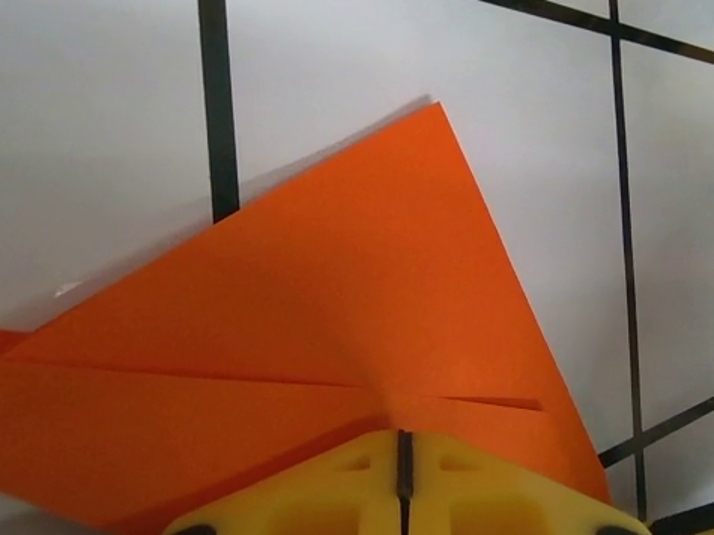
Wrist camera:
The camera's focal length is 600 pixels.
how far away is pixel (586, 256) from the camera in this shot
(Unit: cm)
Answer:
12.9 centimetres
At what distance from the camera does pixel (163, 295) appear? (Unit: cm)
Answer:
7.7 centimetres
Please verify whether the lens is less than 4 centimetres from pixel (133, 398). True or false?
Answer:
false
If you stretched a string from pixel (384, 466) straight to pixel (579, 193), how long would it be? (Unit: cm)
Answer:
7.9 centimetres
